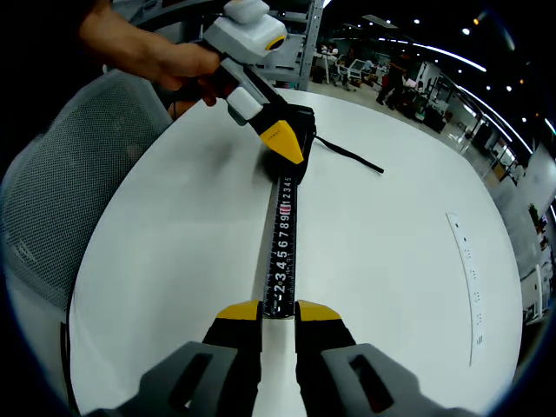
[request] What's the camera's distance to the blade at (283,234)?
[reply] 157mm
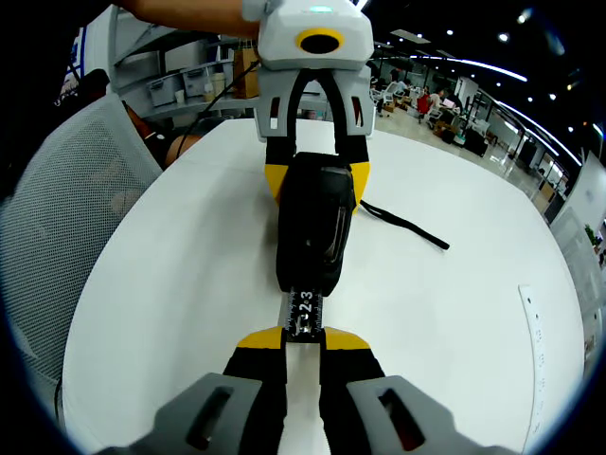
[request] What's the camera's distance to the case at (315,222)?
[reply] 112mm
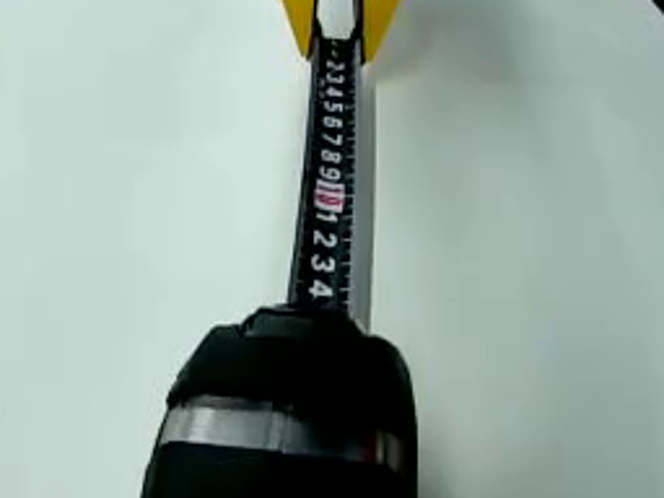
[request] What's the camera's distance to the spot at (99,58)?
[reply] 310mm
